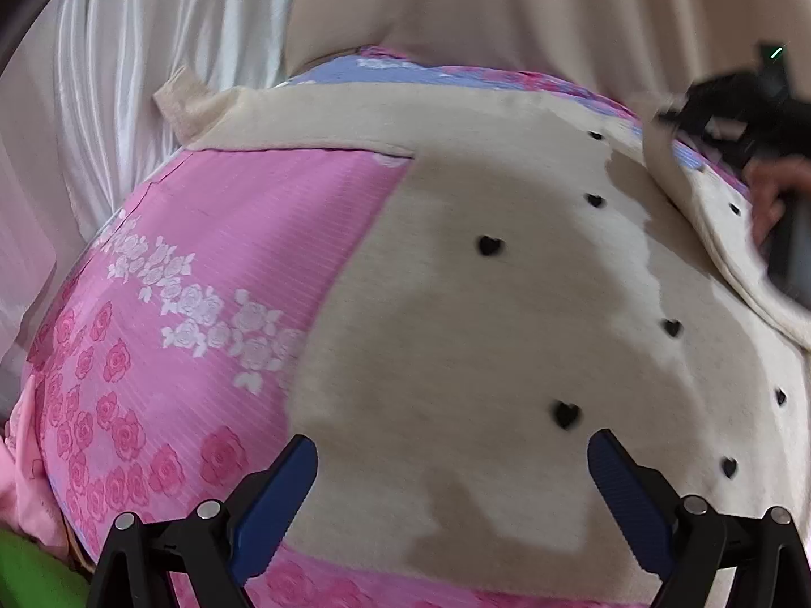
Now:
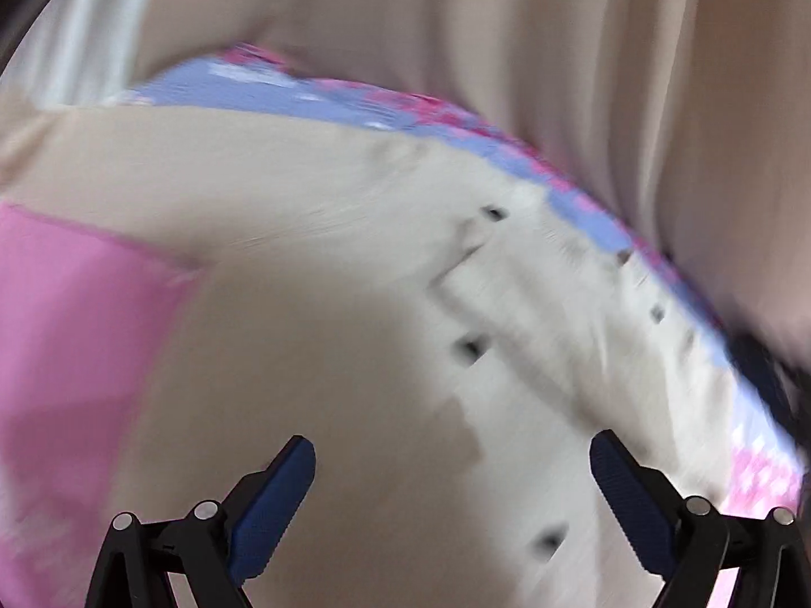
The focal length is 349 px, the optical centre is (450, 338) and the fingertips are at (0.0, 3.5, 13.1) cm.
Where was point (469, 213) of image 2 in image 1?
[582, 136]
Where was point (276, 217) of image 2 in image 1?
[450, 133]
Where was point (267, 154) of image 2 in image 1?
[432, 103]
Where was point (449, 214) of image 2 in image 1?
[568, 135]
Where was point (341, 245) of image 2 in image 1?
[503, 148]
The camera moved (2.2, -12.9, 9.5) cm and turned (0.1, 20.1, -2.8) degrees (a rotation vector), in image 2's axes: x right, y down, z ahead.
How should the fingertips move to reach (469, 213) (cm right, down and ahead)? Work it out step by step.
In image 1: (582, 136)
Lens distortion: too large to triangulate
Estimated depth: about 28.0 cm
Right of the camera: about 1.6 cm
Down from the camera: about -10.5 cm
Offset = (right, down, depth) - fingertips = (1.6, -10.5, 28.0) - (0.0, 3.5, 13.1) = (1.6, -14.0, 14.9) cm
Between the fingers? no
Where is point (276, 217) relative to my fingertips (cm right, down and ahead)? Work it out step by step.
In image 1: (450, 133)
Lens distortion: too large to triangulate
Estimated depth: about 20.1 cm
Right of the camera: about -11.6 cm
Down from the camera: about -8.0 cm
Offset = (right, down, depth) - fingertips = (-11.6, -8.0, 20.1) - (0.0, 3.5, 13.1) = (-11.6, -11.5, 7.0) cm
Between the fingers? no
